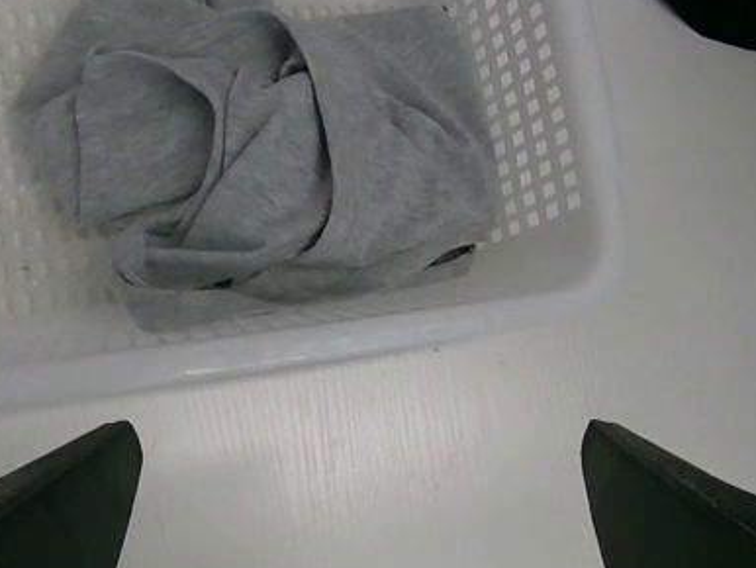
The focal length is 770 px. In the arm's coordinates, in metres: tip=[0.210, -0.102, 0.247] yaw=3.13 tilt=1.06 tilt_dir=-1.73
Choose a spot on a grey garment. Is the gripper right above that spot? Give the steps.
Grey garment: at (265, 120)
Spot straight below the gripper: (241, 453)
Error right in the image ≈ -0.002 m
Error up in the image ≈ 0.137 m
Image right, in the arm's axes = (cos(yaw), sin(yaw)) = (cos(3.13), sin(3.13)) = (-1.000, 0.012)
Image up, in the arm's axes = (-sin(yaw), cos(yaw)) = (-0.012, -1.000)
Move = error right · image right + error up · image up = -0.002 · (-1.000, 0.012) + 0.137 · (-0.012, -1.000) = (0.000, -0.137) m
New position = tip + move = (0.210, -0.102) + (0.000, -0.137) = (0.210, -0.239) m
Length of the move = √(0.000² + (-0.137)²) = 0.137 m
Lined up (within 0.02 m)? 0.137 ≥ 0.02, so no
